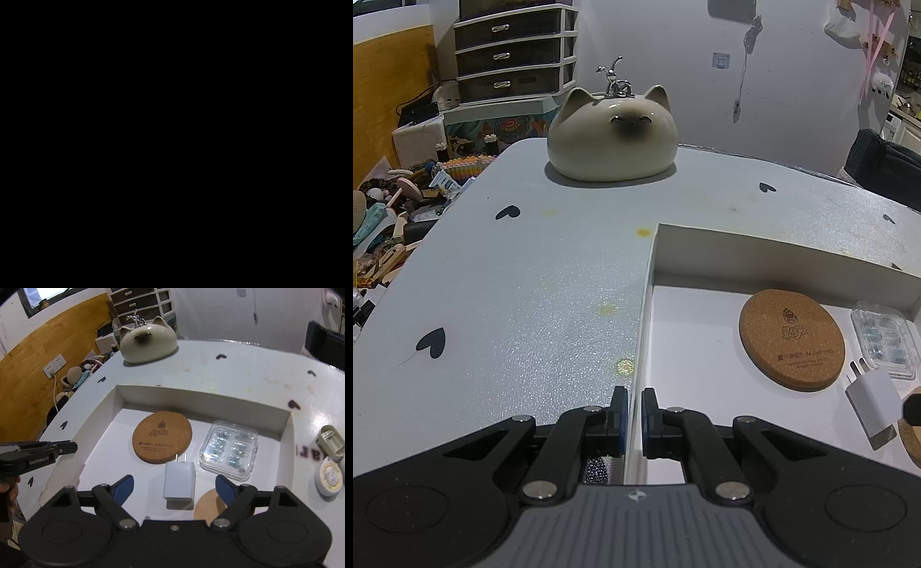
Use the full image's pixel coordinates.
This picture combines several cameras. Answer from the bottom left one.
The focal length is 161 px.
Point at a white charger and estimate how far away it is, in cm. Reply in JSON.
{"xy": [179, 480], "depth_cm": 18.7}
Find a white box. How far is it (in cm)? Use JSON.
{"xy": [287, 426], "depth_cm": 18.8}
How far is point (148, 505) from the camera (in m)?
0.199
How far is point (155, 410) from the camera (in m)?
0.296
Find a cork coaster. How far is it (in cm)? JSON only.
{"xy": [162, 441], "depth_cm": 24.2}
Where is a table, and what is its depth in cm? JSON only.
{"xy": [237, 370], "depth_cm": 32.7}
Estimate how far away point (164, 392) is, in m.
0.262
